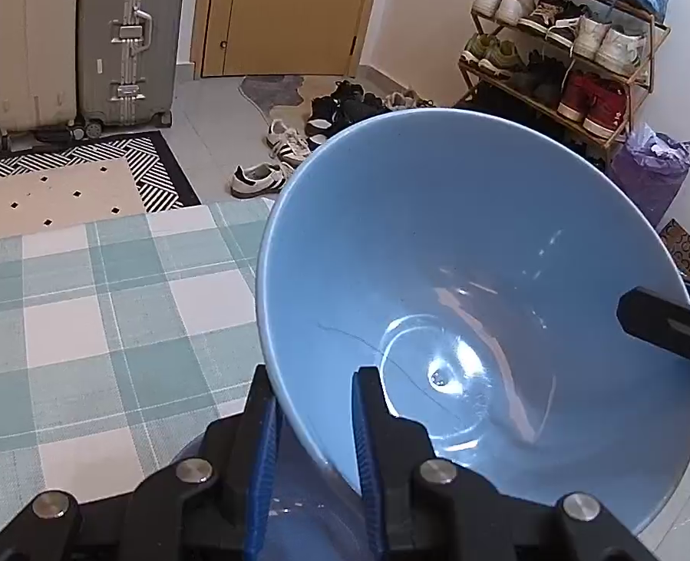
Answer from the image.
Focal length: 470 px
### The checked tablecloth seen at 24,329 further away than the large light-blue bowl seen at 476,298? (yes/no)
yes

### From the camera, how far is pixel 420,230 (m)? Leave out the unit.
0.190

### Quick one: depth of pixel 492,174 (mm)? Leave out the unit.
188

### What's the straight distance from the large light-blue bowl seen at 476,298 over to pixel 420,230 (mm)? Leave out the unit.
42

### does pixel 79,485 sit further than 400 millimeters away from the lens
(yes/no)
no

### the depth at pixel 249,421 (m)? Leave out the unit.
0.093

